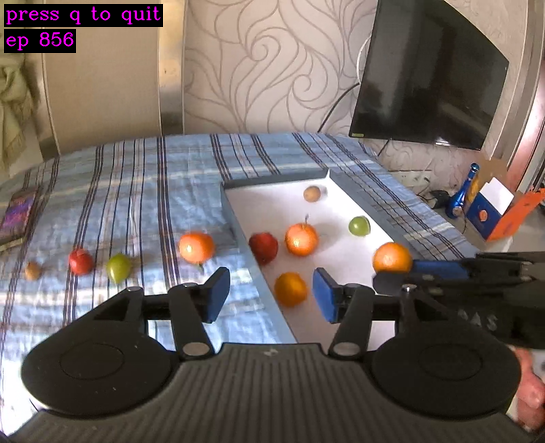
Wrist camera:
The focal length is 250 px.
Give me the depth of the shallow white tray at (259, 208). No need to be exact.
14 inches
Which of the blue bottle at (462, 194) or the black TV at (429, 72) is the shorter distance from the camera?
the black TV
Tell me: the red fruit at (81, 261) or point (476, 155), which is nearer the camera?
the red fruit at (81, 261)
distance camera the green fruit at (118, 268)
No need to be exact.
9 inches
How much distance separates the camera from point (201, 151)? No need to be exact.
18 inches
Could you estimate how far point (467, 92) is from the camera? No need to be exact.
28 inches
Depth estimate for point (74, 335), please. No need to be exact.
2 inches
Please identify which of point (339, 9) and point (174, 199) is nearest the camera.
point (174, 199)
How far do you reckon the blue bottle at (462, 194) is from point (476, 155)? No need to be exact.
16 inches
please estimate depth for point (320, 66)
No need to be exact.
24 inches
